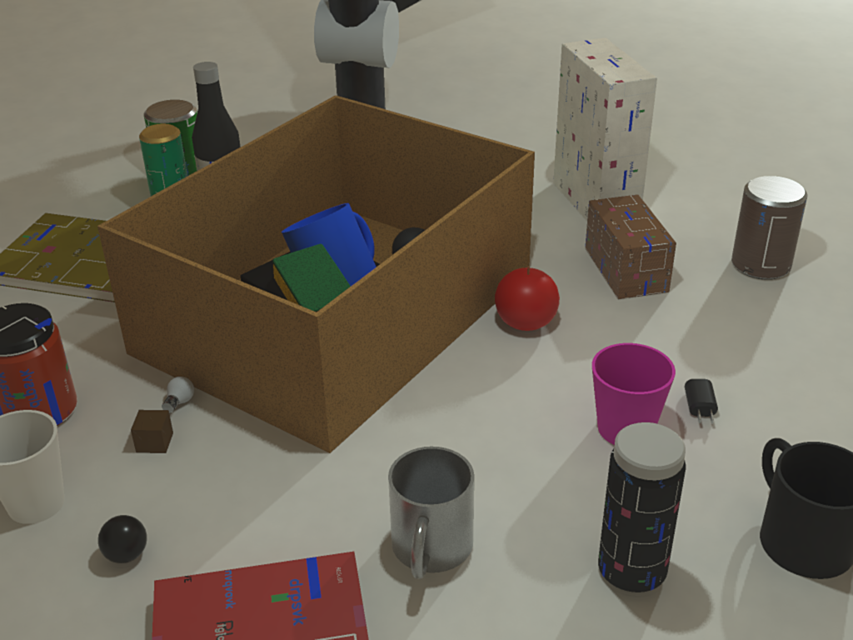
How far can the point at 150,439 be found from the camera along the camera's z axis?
1.059m

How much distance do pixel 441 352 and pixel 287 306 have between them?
0.868 ft

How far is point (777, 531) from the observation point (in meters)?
0.924

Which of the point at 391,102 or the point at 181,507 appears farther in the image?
the point at 391,102

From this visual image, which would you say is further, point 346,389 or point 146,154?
point 146,154

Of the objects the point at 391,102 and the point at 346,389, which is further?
the point at 391,102

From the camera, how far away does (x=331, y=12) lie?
146.4cm

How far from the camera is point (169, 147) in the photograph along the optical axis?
1.366 metres

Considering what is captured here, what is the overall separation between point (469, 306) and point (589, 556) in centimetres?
36.8

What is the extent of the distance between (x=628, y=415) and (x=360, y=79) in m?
0.713

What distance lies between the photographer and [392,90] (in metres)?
1.803

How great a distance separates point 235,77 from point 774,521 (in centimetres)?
128.5

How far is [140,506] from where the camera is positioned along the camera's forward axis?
3.313 ft

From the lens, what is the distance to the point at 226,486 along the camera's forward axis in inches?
40.55

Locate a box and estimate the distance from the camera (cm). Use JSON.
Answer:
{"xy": [630, 247], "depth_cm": 124.1}

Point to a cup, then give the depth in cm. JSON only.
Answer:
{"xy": [630, 376], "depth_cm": 108.9}

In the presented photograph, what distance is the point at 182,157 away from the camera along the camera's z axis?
4.574 ft

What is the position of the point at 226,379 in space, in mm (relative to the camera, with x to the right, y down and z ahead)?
(-212, 63, 1110)

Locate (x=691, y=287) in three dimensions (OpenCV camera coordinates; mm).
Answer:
(328, -40, 1298)
